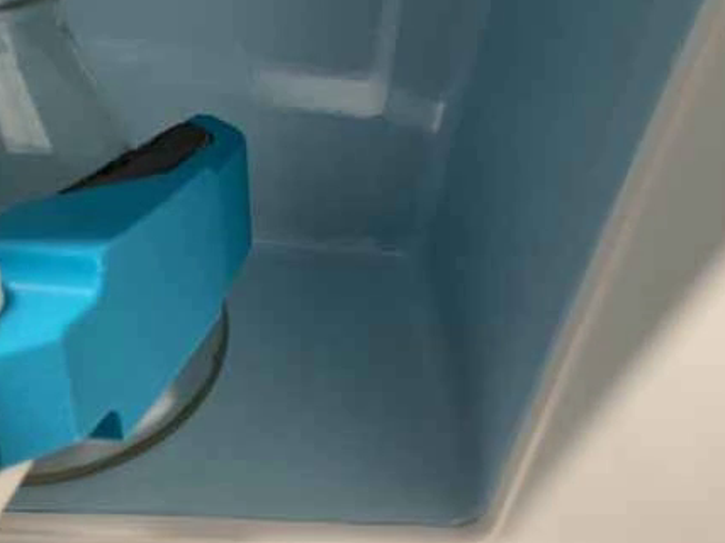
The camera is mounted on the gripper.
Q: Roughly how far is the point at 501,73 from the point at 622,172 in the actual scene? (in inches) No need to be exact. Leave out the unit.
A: 4
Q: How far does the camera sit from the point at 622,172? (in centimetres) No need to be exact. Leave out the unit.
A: 16
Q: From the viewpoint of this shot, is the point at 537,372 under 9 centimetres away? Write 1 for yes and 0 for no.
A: 0
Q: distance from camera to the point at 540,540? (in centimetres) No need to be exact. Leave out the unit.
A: 18
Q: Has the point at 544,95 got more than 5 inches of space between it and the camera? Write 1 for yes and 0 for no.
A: 1
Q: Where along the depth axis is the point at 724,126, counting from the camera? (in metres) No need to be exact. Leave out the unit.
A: 0.13
